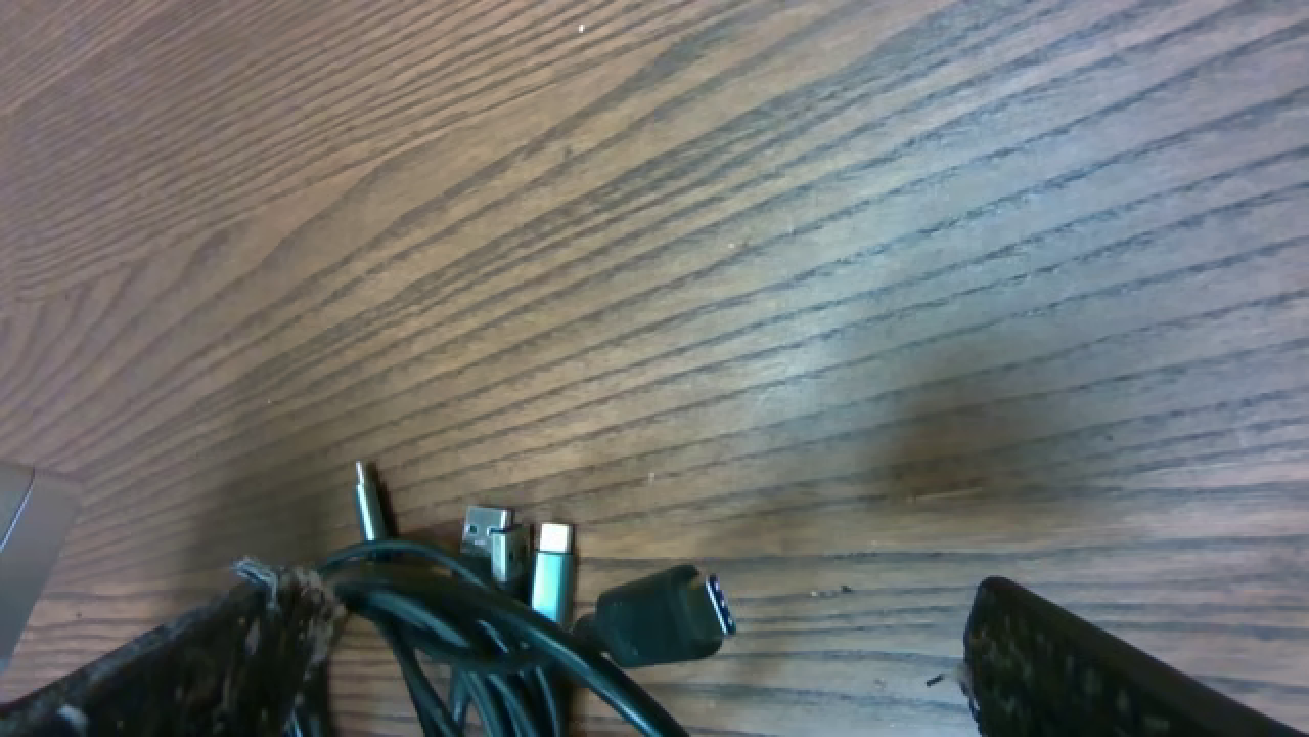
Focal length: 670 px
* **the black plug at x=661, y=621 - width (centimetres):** 1.2
